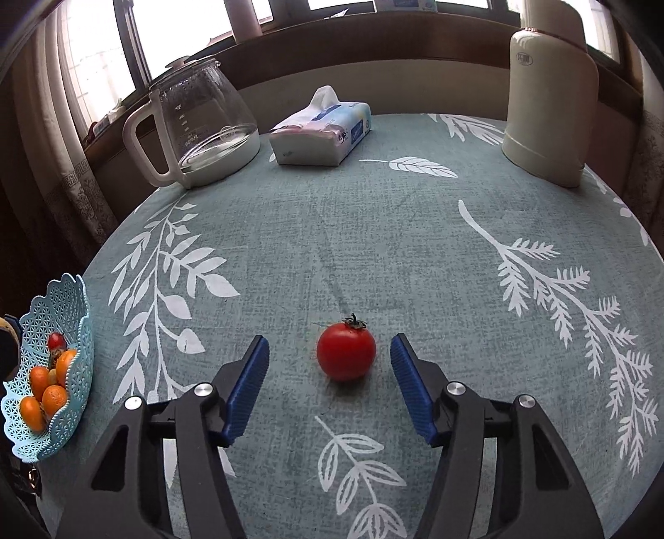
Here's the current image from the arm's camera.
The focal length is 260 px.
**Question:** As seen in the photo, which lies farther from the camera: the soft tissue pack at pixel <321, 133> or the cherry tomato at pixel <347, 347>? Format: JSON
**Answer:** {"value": "soft tissue pack"}

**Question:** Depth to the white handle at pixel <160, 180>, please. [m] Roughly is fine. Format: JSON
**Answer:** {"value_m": 0.30}

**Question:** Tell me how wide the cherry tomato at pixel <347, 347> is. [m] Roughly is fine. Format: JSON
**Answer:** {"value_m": 0.03}

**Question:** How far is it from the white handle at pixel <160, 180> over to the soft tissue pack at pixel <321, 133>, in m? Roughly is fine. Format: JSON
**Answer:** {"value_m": 0.25}

